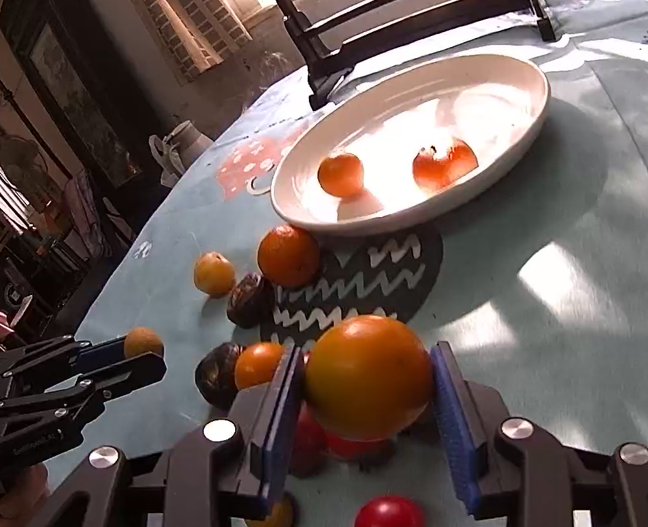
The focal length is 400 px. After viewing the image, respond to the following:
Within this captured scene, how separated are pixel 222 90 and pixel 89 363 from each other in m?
1.455

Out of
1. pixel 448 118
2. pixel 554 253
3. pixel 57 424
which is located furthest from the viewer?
pixel 448 118

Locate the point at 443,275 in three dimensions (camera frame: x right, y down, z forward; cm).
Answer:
(7.0, 0.7, 23.0)

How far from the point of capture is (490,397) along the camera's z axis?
86 millimetres

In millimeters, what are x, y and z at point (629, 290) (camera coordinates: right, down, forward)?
(141, 14, 147)

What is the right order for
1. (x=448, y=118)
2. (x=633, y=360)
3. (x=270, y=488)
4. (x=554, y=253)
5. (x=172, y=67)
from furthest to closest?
(x=172, y=67)
(x=448, y=118)
(x=554, y=253)
(x=633, y=360)
(x=270, y=488)

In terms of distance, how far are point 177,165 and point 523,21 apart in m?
1.031

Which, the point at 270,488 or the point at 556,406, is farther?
the point at 556,406

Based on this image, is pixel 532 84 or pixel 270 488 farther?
pixel 532 84

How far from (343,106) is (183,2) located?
108.7 cm

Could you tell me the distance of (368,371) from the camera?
10.1 centimetres

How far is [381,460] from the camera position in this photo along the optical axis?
17.3 centimetres

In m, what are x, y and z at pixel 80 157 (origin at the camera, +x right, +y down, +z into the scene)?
(-1.300, -0.535, 1.791)

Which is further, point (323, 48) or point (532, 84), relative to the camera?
point (323, 48)

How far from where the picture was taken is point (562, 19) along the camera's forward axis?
375 millimetres

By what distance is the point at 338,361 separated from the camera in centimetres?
10.4

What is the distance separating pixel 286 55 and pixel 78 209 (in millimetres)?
1408

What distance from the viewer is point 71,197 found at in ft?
6.173

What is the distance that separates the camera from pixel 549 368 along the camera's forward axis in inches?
6.01

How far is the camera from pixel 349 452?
0.165 m

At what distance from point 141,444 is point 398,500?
232 millimetres

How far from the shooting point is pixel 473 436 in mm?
70

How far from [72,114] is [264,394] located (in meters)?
2.045
